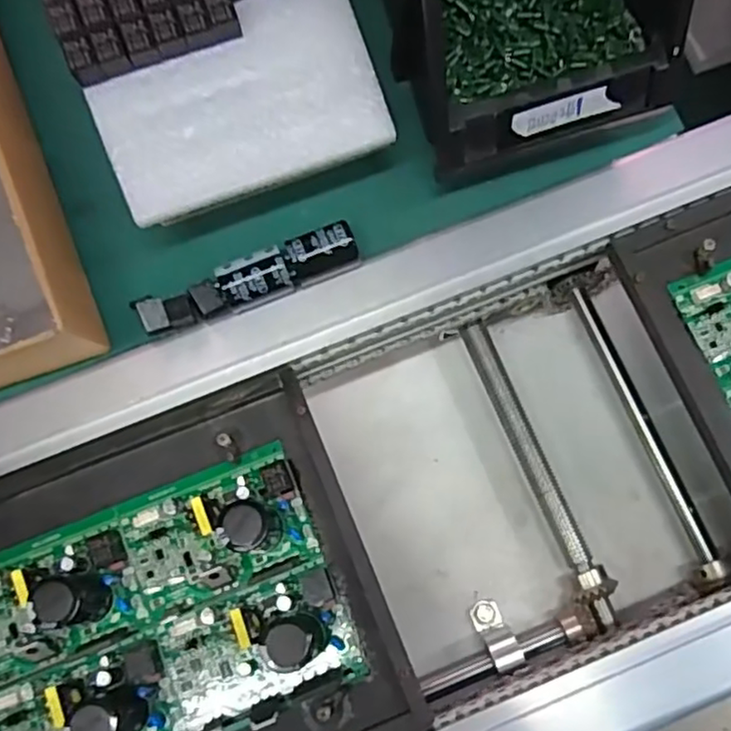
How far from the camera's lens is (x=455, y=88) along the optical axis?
1.374ft

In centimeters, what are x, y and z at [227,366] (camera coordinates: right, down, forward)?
(-8.6, 0.4, 42.9)

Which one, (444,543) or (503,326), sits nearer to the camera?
(444,543)

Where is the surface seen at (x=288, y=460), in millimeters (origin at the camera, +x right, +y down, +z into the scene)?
(-47, 62, 411)

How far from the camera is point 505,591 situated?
18.54 inches

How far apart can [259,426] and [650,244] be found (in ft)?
0.921

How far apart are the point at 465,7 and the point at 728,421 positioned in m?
0.306

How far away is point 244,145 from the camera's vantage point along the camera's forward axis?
1.295 feet

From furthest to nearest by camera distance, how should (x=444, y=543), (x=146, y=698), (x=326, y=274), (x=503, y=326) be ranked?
1. (x=503, y=326)
2. (x=444, y=543)
3. (x=326, y=274)
4. (x=146, y=698)

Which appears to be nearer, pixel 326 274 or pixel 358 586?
pixel 358 586

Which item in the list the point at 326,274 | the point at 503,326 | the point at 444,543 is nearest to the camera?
the point at 326,274

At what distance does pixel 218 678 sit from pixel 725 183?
1.502 ft

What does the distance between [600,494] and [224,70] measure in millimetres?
382

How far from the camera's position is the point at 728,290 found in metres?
0.421

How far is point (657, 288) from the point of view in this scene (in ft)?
1.399

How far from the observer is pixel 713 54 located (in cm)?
88.0

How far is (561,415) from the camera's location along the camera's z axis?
0.510 meters

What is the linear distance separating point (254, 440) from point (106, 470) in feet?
0.309

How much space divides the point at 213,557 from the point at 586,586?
254 millimetres

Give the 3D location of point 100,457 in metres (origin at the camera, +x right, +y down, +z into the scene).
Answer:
(-0.164, 0.061, 0.417)

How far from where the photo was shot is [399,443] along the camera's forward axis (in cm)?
50.7

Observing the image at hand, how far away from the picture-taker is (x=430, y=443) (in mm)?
510

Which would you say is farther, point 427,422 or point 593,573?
point 427,422
